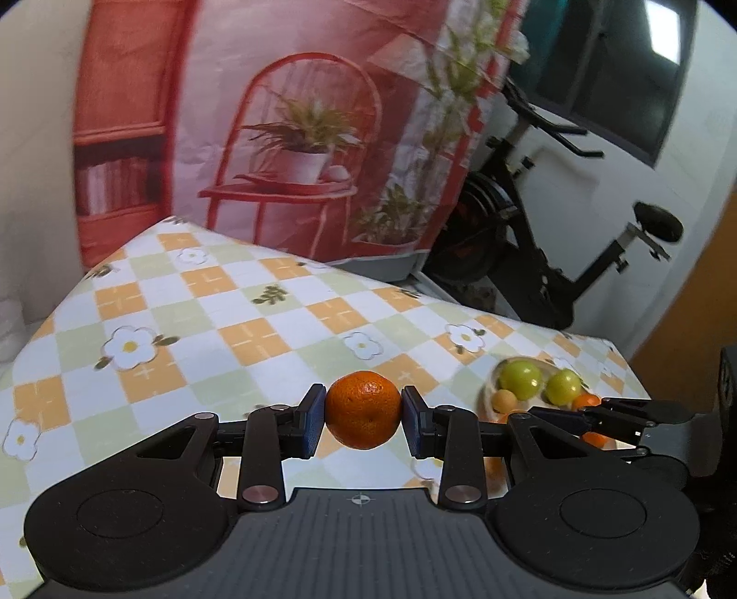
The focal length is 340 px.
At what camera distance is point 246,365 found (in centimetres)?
30.2

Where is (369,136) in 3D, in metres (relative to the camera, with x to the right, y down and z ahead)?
(0.022, -0.475, 0.849)

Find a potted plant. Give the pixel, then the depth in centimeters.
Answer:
(295, 138), 71.9 centimeters

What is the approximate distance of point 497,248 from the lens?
128.5 centimetres

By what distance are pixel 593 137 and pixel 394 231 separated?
992 mm

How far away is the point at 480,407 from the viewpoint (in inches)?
13.66

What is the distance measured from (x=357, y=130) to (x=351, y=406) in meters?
0.848

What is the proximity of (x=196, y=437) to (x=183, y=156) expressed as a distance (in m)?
0.677

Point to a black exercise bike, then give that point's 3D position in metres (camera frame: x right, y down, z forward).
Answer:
[522, 219], at (0.620, -0.356, 1.193)

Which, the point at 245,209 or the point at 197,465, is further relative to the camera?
the point at 245,209

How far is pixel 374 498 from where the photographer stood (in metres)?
0.060

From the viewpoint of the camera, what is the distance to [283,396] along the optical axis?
0.288 m

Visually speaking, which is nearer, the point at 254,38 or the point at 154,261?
the point at 154,261

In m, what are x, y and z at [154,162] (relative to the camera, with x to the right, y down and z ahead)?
(-0.404, -0.289, 0.537)

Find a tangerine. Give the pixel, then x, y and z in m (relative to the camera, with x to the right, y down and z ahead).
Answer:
(364, 410), at (0.001, 0.040, 0.135)

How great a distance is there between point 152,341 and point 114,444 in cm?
11.4

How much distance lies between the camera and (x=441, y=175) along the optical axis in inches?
44.63

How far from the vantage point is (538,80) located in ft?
4.202

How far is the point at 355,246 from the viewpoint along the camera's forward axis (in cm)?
110.5

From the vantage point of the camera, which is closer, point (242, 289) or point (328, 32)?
point (242, 289)
